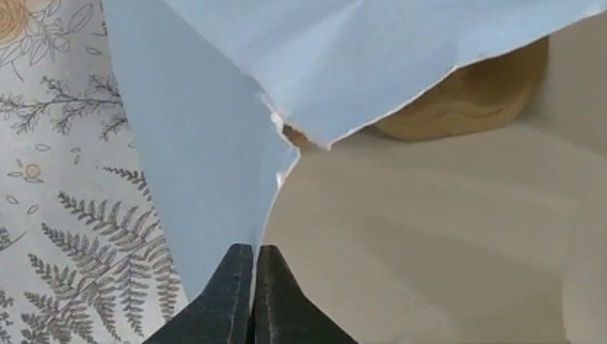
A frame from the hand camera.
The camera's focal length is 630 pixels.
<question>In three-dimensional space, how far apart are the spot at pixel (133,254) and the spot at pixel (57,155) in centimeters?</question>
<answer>7 centimetres.</answer>
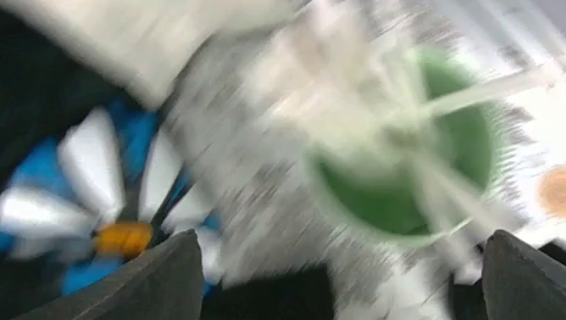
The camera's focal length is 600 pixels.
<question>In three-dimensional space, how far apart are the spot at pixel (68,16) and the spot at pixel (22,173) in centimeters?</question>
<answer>10 centimetres.</answer>
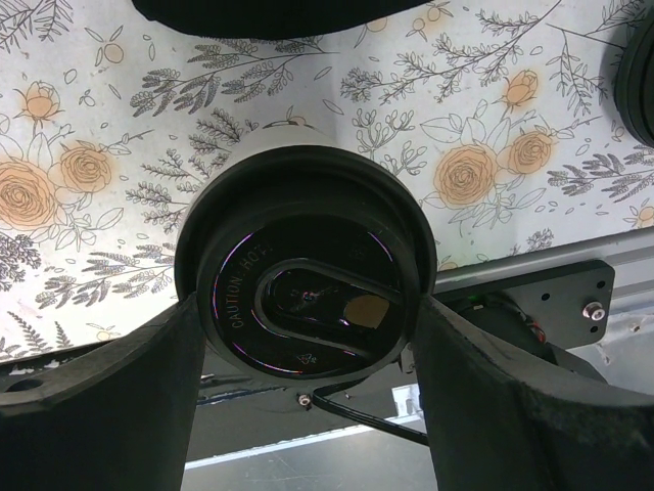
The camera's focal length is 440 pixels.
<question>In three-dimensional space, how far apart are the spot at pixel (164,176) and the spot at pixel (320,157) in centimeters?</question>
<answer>15 centimetres.</answer>
